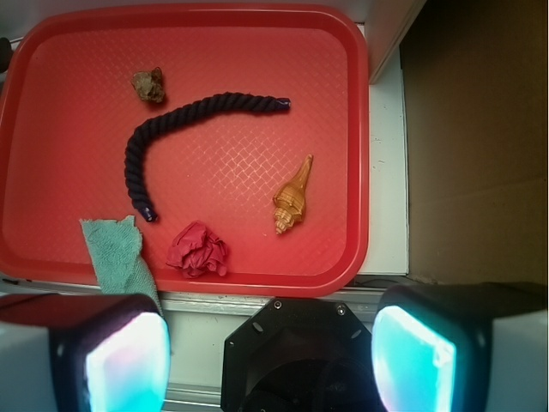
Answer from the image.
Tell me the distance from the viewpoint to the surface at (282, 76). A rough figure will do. 305mm
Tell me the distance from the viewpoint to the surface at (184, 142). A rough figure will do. 300mm
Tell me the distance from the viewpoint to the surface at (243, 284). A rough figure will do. 277mm
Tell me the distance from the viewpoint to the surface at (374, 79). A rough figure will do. 298mm
